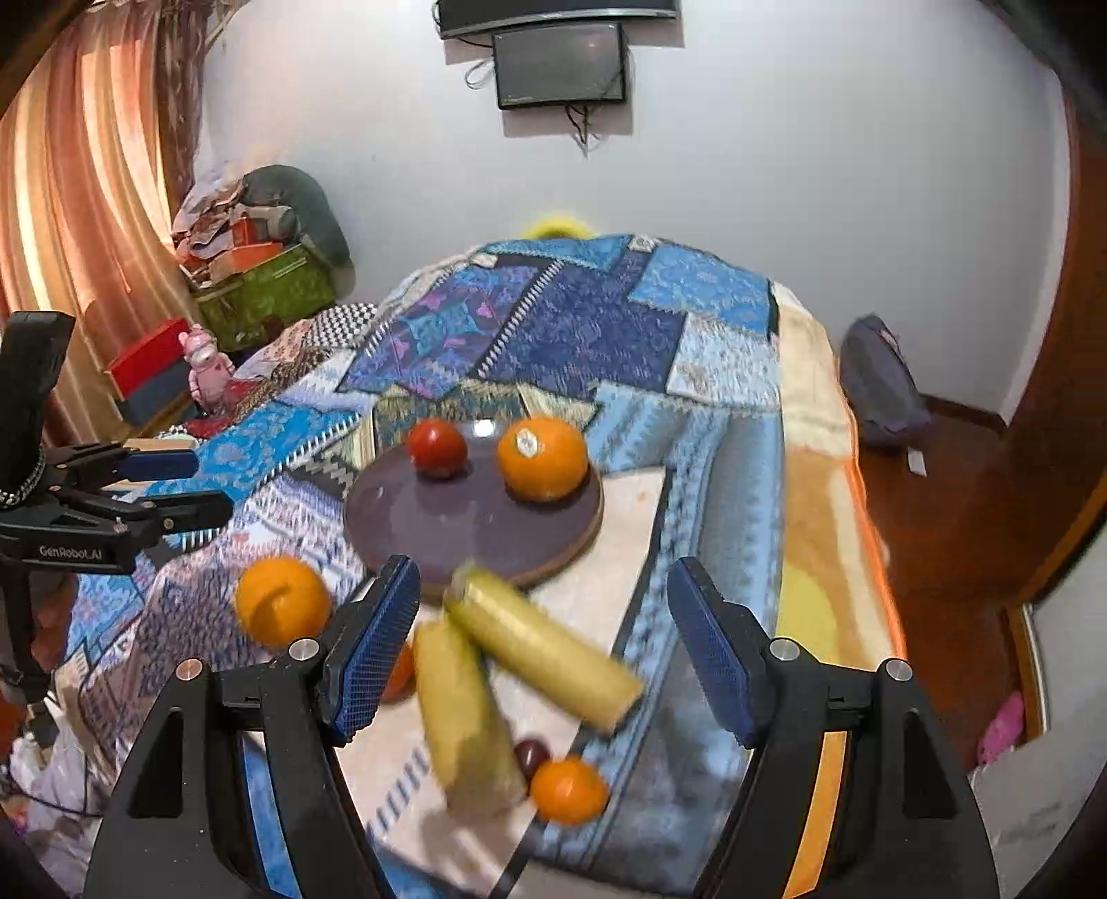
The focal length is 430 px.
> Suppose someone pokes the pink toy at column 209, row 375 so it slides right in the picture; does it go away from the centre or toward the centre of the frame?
Toward the centre.
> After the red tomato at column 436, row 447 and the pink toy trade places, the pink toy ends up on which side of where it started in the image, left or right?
Right.
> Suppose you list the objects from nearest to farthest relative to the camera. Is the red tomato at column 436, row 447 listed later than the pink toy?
No.
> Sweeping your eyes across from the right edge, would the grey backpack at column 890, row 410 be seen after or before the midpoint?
Before.
